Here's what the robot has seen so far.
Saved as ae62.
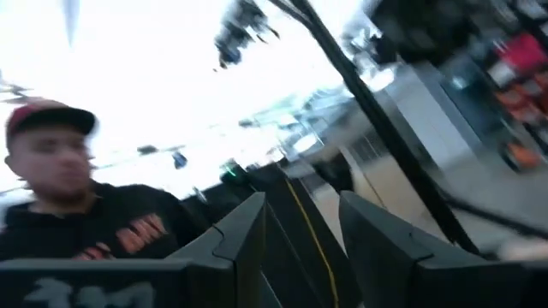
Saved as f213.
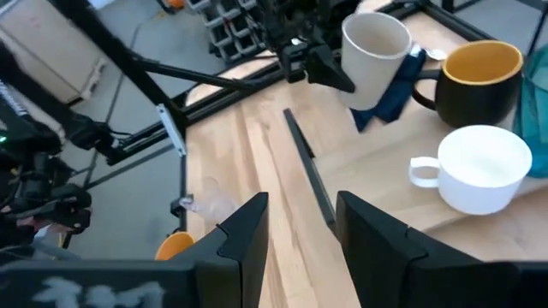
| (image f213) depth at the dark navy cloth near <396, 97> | 57 centimetres. |
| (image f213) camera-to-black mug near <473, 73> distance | 40 centimetres. |
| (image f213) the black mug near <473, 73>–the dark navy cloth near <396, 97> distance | 17 centimetres. |
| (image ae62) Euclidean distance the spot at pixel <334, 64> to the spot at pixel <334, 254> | 246 centimetres. |
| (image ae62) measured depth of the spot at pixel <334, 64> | 73 centimetres. |
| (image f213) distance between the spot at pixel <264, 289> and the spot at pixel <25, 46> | 397 centimetres. |
